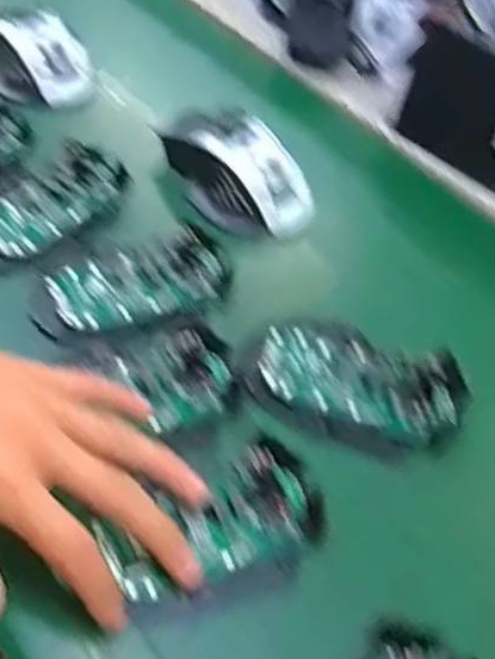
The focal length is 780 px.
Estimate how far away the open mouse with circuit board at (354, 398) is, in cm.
41.2
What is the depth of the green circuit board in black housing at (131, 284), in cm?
45.1
